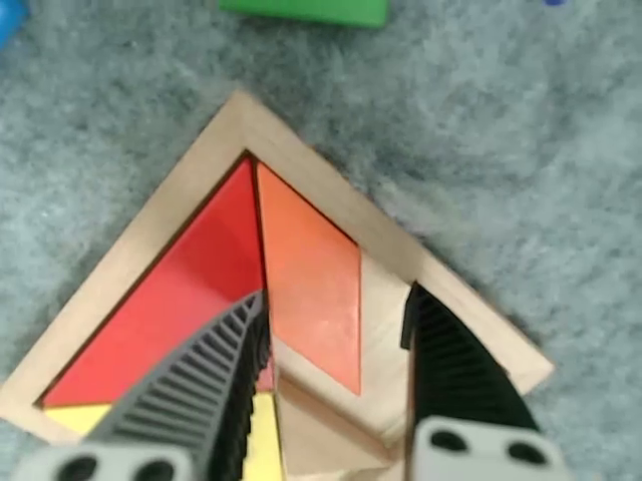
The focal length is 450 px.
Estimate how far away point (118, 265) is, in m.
0.118
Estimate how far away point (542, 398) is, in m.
0.151
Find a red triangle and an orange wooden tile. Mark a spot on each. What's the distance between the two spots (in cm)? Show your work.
Red triangle: pixel (211, 268), depth ≈ 11.8 cm
Orange wooden tile: pixel (313, 261), depth ≈ 11.8 cm
Offset in the image plane ≈ 2.7 cm
Depth offset = 11.8 - 11.8 = 0.0 cm
Straight-line distance = √(offset in the image plane² + depth offset²) = √(2.7² + 0.0²) = 2.7 cm
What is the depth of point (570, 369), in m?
0.146
